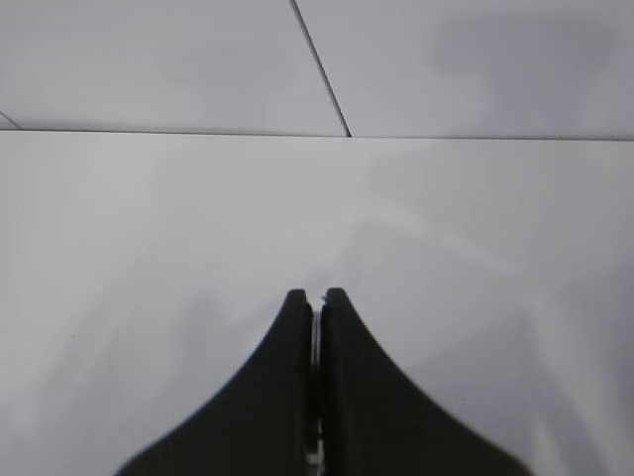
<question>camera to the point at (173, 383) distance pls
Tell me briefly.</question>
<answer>The camera sees the point at (173, 383) at a depth of 324 millimeters.</answer>
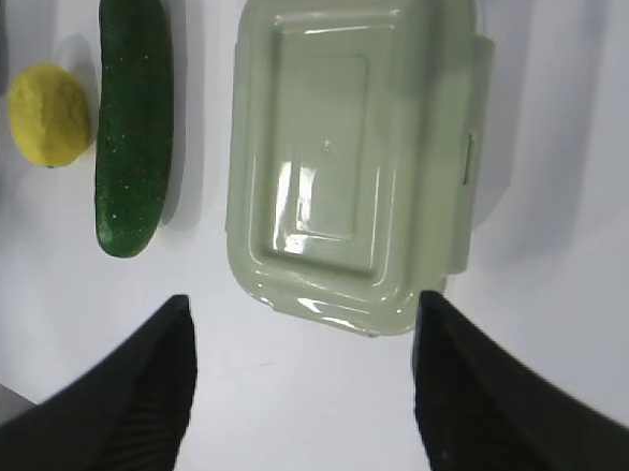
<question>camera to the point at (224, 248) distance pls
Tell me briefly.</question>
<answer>The camera sees the point at (224, 248) at a depth of 313 millimeters.</answer>
